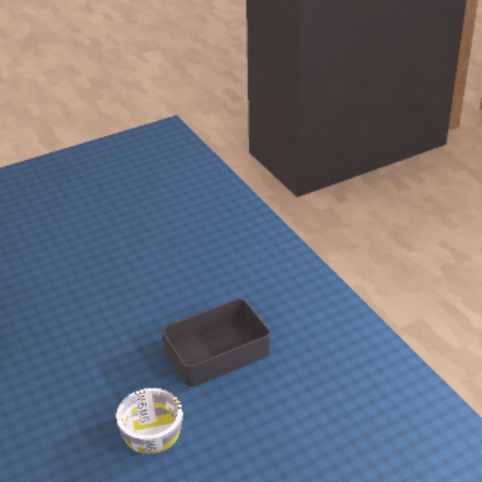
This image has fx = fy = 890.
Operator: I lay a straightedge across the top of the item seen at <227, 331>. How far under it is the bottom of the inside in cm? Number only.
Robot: 3
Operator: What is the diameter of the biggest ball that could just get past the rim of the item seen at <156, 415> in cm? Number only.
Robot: 6
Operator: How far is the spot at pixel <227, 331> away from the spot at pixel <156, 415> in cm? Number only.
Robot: 15
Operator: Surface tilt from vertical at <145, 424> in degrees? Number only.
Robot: 90
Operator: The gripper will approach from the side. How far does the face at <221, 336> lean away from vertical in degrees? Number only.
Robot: 90
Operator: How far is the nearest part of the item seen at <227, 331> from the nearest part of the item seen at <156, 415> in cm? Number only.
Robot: 4
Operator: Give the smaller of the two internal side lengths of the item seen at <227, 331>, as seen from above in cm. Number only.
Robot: 7
